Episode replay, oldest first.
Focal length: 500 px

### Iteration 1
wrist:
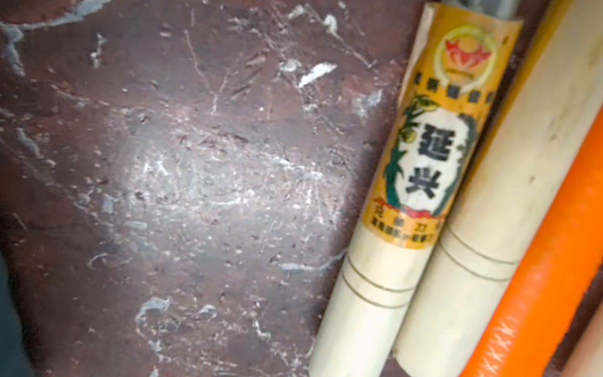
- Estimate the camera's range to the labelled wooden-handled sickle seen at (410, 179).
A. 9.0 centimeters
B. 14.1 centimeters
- B.

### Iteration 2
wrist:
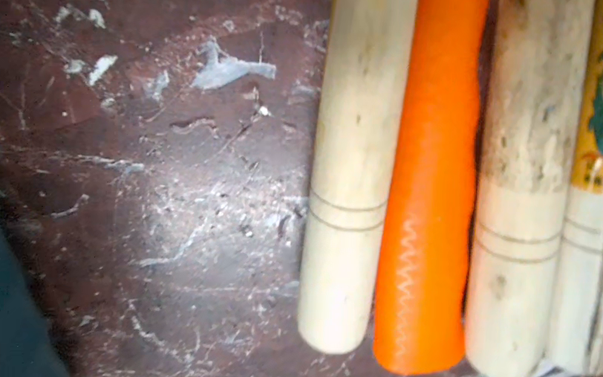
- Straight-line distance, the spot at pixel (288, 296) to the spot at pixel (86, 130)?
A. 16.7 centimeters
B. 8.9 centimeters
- B.
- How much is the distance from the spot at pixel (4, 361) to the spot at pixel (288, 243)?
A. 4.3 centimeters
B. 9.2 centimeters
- B.
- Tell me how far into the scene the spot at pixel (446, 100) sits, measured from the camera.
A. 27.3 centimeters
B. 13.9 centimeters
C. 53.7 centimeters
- B.
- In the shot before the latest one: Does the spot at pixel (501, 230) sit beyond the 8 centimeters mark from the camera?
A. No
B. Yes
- B.
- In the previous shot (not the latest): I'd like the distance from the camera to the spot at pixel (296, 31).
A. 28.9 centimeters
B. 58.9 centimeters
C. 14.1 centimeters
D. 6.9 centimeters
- C.
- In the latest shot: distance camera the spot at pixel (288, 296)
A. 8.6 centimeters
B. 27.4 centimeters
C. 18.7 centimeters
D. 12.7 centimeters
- C.
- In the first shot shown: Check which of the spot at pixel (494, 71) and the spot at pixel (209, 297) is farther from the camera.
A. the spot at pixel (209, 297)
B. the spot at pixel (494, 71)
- A.
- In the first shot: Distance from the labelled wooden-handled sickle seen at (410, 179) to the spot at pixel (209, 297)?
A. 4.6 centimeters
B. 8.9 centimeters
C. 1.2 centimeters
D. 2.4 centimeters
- B.
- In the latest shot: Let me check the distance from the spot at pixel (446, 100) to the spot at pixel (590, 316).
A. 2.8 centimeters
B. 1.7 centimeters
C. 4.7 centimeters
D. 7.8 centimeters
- D.
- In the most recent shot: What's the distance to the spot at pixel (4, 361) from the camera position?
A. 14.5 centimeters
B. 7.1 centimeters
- A.
